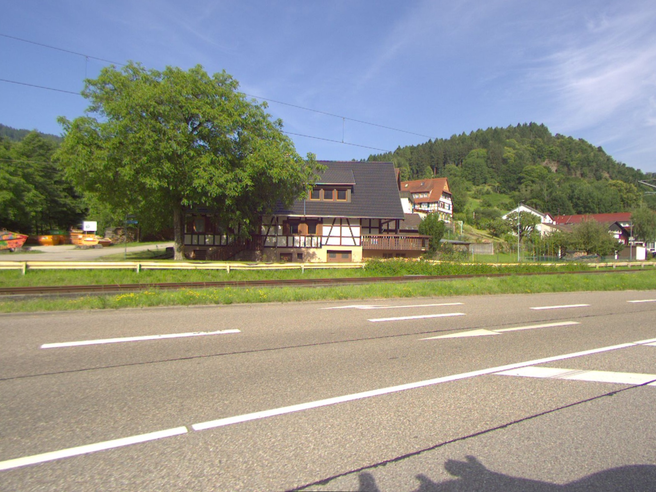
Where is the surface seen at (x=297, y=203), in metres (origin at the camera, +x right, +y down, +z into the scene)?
(-2.59, -3.39, 33.71)

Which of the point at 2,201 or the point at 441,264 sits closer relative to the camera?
the point at 441,264

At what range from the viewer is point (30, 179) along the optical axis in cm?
5824

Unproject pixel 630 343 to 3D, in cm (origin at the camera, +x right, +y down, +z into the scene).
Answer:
(512, 159, 686)

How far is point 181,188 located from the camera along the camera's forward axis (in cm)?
2497

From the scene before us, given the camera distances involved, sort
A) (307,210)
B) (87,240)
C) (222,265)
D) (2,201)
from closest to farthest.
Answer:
(222,265), (307,210), (87,240), (2,201)

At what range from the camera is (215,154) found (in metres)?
28.2

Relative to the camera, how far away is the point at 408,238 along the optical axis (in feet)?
113

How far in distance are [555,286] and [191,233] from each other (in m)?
26.7

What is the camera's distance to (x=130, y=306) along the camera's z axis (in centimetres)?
899

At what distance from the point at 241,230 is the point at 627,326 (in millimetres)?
23973

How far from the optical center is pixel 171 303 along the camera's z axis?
372 inches

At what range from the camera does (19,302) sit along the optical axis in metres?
8.37

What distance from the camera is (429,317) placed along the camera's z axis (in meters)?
9.06

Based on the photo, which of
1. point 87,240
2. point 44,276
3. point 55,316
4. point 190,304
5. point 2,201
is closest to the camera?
point 55,316

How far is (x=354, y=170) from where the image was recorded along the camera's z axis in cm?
3727

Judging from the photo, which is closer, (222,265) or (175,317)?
(175,317)

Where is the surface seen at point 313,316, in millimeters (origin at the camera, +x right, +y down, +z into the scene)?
(-330, 1457, 8707)

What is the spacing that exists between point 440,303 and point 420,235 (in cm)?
2598

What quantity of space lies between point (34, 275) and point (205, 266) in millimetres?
6607

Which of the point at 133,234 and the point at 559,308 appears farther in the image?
the point at 133,234

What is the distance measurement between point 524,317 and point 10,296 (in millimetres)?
12154

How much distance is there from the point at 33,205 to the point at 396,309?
203 feet
